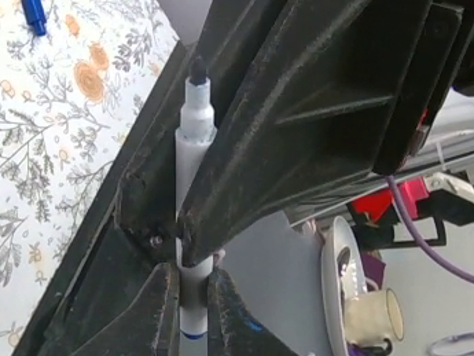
Input: Is the dark blue cap at (x=33, y=7) most distant from the left or right edge of the photo?
Output: Right.
Input: Someone who gets it wrong says the dark blue cap at (x=33, y=7) is on which side of the gripper in the camera view, left or right?
Output: Right.
